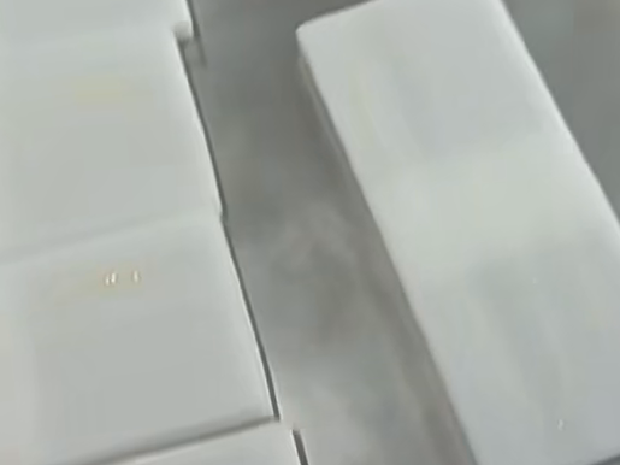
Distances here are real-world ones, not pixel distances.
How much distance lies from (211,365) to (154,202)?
13.1 centimetres

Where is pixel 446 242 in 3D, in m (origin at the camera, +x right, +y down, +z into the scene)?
(0.096, 0.010, 0.584)

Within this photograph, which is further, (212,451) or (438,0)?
(438,0)

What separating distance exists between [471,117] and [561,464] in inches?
10.11

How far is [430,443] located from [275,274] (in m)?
0.164

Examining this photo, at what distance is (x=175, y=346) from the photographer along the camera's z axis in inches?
22.31

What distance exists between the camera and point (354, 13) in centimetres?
66.7

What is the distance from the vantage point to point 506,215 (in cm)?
58.2

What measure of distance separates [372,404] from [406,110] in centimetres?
22.2

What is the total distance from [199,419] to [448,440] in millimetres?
170

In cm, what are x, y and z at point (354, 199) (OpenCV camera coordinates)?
(3.3, -2.2, 61.8)

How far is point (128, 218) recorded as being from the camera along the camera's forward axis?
1.979 ft

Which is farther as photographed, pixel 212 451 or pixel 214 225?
pixel 214 225

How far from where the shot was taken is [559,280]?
0.562 m

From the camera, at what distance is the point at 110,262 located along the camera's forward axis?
591 millimetres

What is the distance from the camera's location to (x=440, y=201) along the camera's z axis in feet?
1.962

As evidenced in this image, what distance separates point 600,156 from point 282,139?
0.254 meters

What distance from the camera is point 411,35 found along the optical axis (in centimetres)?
65.1

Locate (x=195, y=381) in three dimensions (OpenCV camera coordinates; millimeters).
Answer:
(-79, 104, 555)

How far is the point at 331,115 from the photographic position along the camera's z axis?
64.0 cm
